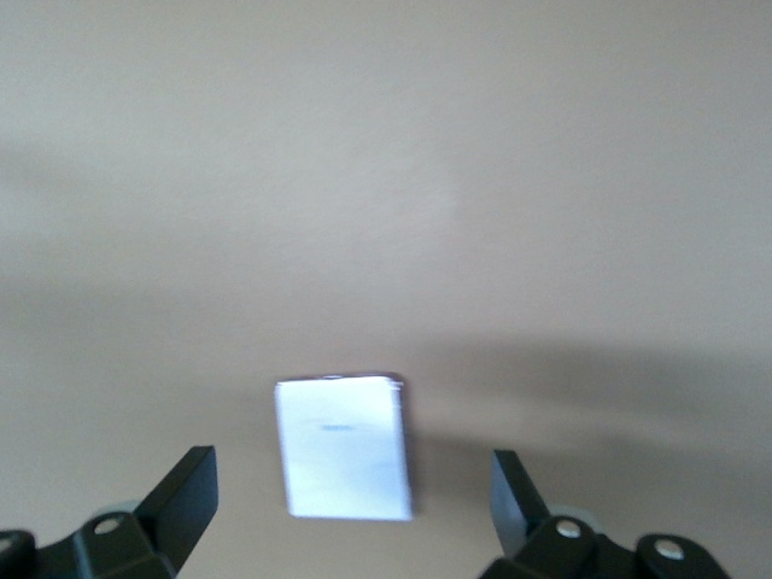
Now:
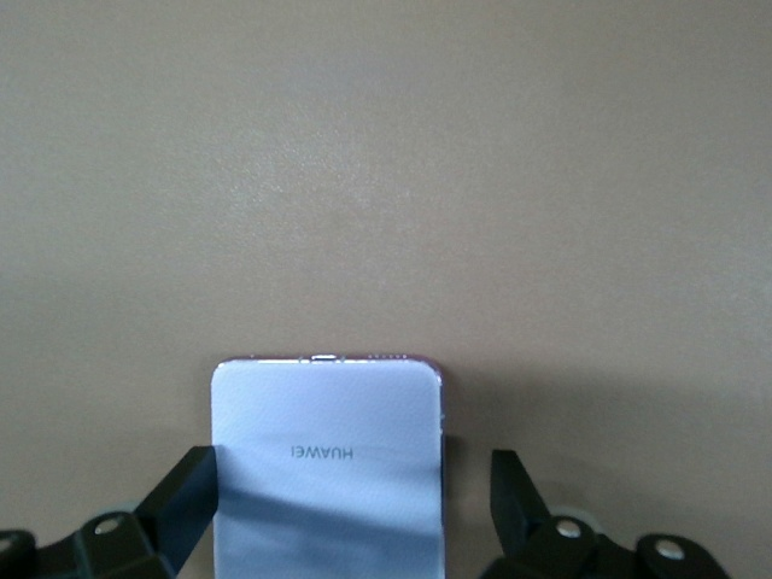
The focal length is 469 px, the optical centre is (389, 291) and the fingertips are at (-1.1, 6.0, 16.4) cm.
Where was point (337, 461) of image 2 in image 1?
[344, 432]
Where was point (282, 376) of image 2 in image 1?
[314, 390]
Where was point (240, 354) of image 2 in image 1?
[288, 375]
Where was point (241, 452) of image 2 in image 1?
[294, 429]
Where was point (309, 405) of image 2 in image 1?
[328, 405]
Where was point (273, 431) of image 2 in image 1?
[310, 417]
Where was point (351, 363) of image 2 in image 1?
[346, 380]
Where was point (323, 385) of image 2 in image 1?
[332, 392]
